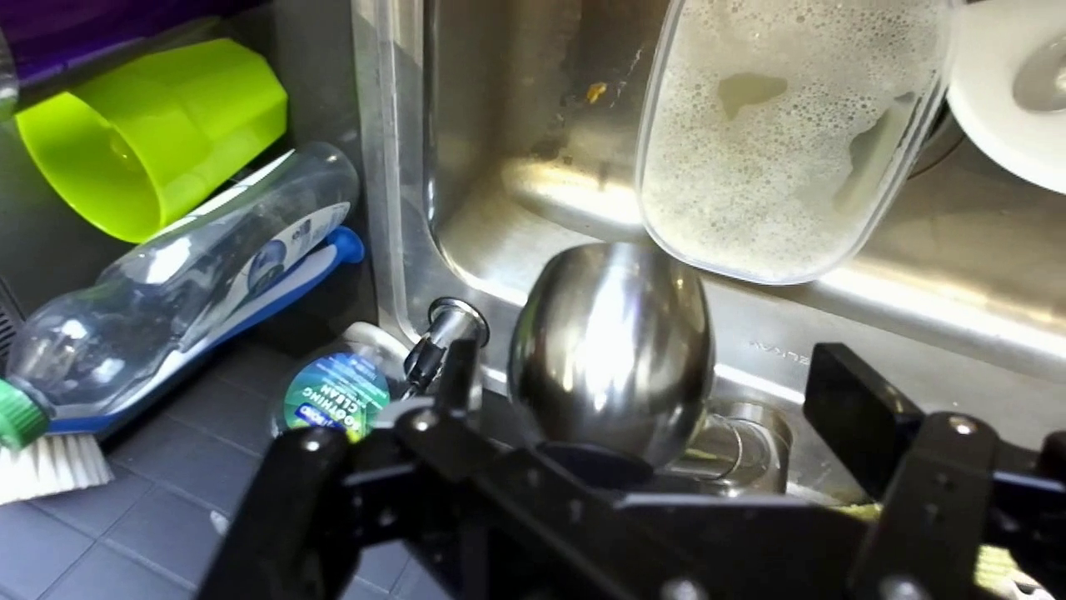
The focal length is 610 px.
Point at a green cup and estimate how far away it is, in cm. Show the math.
Position in the image: (196, 124)
Endpoints: (54, 190), (276, 79)
Size in the image = √((276 − 54)² + (190 − 79)²) = 248 px
Real size ≈ 13.7 cm
Depth = focal length × real size ÷ size in the image = 610 × 13.7 ÷ 248 = 33.7 cm
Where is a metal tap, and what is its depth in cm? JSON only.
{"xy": [742, 447], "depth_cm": 35.0}
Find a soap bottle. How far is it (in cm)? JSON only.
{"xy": [338, 390], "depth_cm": 45.1}
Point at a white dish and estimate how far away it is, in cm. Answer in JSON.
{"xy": [983, 101], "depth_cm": 32.8}
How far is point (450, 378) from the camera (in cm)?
13.3
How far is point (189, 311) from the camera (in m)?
0.298
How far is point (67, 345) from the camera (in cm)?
27.5
